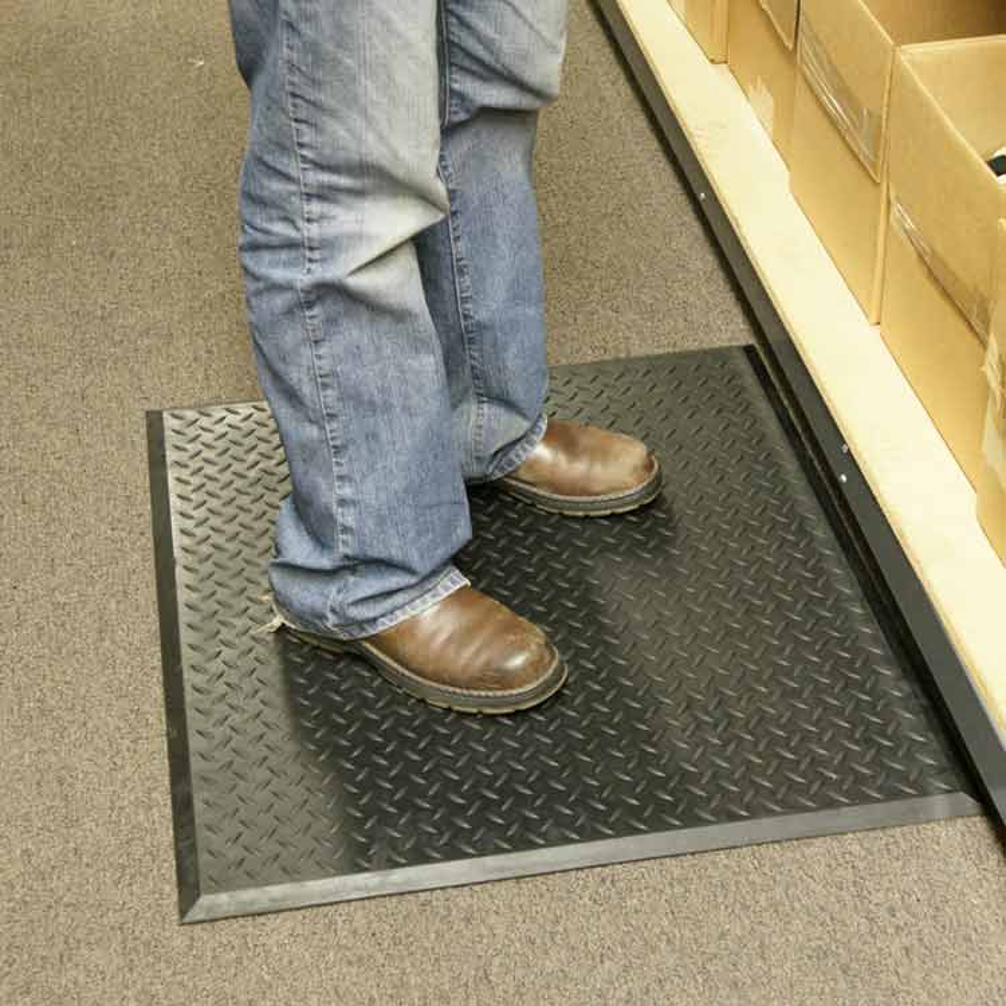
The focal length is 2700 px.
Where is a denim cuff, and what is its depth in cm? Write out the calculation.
Pixel: (393, 617)
Opposite edges: (291, 627), (470, 584)
Size in the image = sqrt((470 - 291)^2 + (627 - 584)^2) = 184 px
True size ≈ 18.2 cm
Depth = focal length * true size / size in the image = 2700 * 18.2 / 184 = 267.1 cm
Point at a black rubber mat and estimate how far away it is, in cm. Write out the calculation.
Pixel: (640, 637)
Opposite edges: (171, 704), (881, 637)
Size in the image = sqrt((881 - 171)^2 + (704 - 637)^2) = 713 px
True size ≈ 71.6 cm
Depth = focal length * true size / size in the image = 2700 * 71.6 / 713 = 271.1 cm
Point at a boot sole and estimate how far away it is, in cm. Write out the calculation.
Pixel: (441, 690)
Opposite edges: (286, 628), (543, 700)
Size in the image = sqrt((543 - 286)^2 + (700 - 628)^2) = 267 px
True size ≈ 26.6 cm
Depth = focal length * true size / size in the image = 2700 * 26.6 / 267 = 269.0 cm
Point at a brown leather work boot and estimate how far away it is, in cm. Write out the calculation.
Pixel: (459, 653)
Opposite edges: (279, 619), (564, 669)
Size in the image = sqrt((564 - 279)^2 + (669 - 619)^2) = 289 px
True size ≈ 28.6 cm
Depth = focal length * true size / size in the image = 2700 * 28.6 / 289 = 267.2 cm
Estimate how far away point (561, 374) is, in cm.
317.7
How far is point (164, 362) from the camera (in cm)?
324.2
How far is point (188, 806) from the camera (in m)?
2.603
